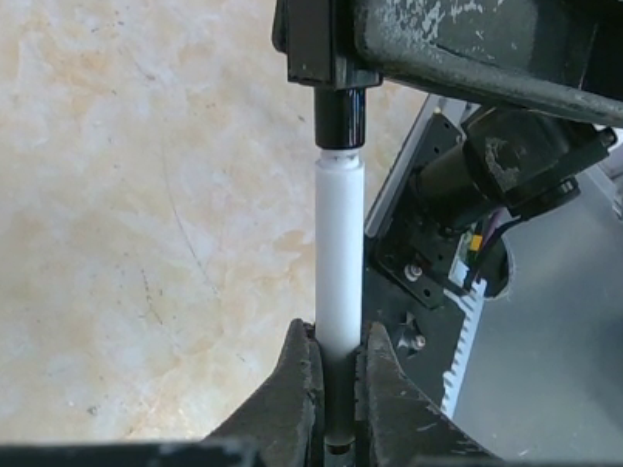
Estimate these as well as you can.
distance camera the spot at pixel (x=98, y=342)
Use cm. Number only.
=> 31.1
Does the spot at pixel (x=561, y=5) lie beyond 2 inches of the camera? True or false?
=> true
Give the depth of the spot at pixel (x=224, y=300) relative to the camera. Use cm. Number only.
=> 36.4
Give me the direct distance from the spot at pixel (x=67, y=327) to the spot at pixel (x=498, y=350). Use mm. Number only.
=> 341
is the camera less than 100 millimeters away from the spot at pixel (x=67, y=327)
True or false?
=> false
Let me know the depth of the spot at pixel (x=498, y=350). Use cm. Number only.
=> 49.5
